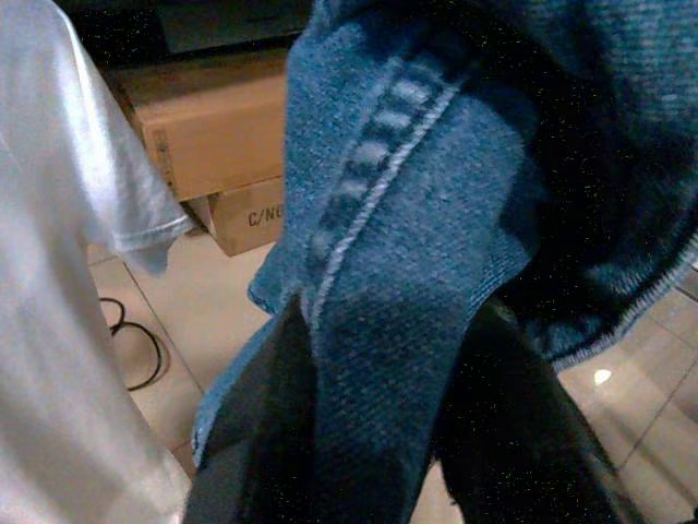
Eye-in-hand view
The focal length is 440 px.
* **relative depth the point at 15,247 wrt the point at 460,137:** 195 millimeters
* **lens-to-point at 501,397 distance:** 61 millimeters
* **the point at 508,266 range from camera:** 83 millimeters
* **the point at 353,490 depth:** 61 millimeters
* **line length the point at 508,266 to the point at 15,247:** 294 millimeters
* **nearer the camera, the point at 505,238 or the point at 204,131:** The point at 505,238
